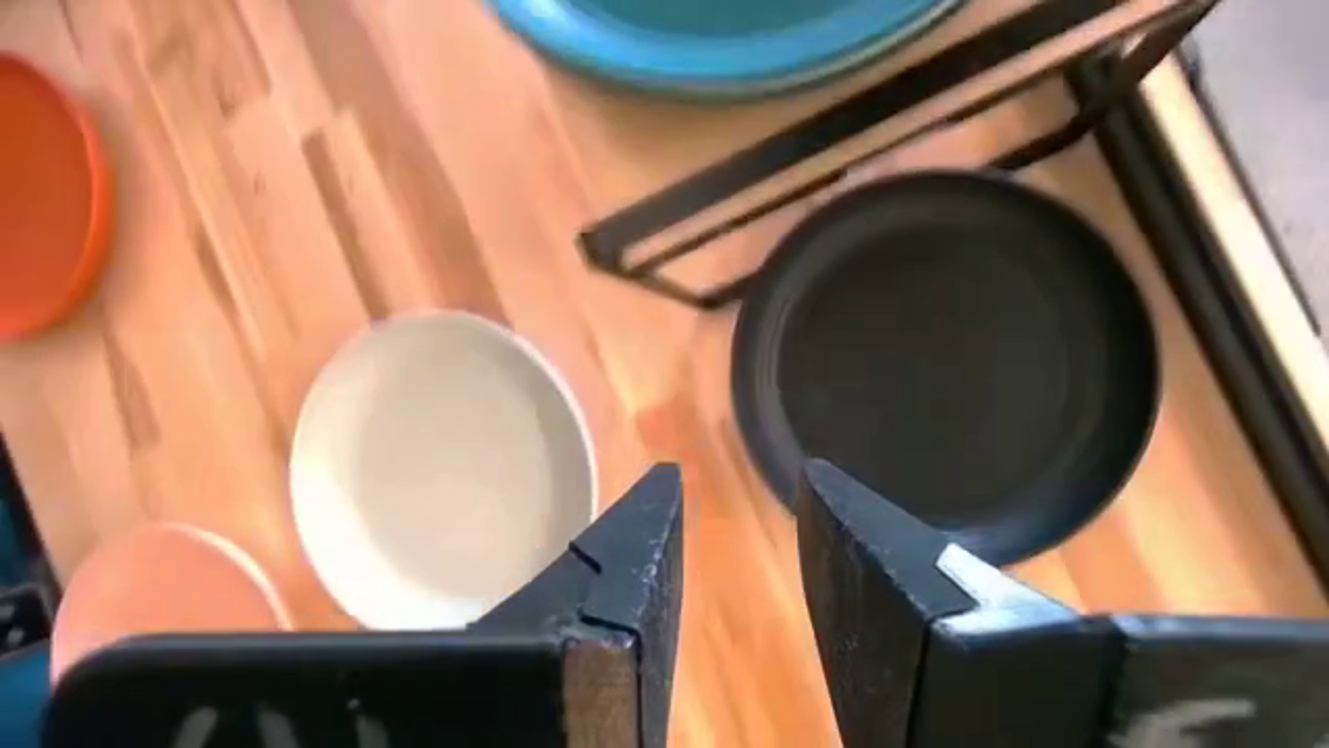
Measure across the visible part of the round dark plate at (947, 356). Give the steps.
Actual size ≈ 19.5 cm
Opposite edges: (747, 296), (1154, 415)
Size in the image = √((1154 − 747)² + (415 − 296)²) = 424 px
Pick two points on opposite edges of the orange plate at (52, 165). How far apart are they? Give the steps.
Actual size ≈ 15.6 cm
Opposite edges: (56, 88), (56, 323)
Size in the image = 323 − 88 = 235 px
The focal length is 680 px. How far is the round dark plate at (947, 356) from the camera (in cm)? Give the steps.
Depth = focal length × actual size ÷ size in the image = 680 × 19.5 ÷ 424 = 31.3 cm
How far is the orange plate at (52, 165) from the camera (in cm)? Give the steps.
Depth = focal length × actual size ÷ size in the image = 680 × 15.6 ÷ 235 = 45.1 cm
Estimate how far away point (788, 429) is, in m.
0.354
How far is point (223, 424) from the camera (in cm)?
44.9
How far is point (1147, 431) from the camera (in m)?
0.304
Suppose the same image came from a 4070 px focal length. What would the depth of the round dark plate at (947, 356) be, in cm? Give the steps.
Depth = focal length × actual size ÷ size in the image = 4070 × 19.5 ÷ 424 = 187.2 cm
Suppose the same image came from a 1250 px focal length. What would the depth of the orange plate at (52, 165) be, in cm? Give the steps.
Depth = focal length × actual size ÷ size in the image = 1250 × 15.6 ÷ 235 = 83.0 cm
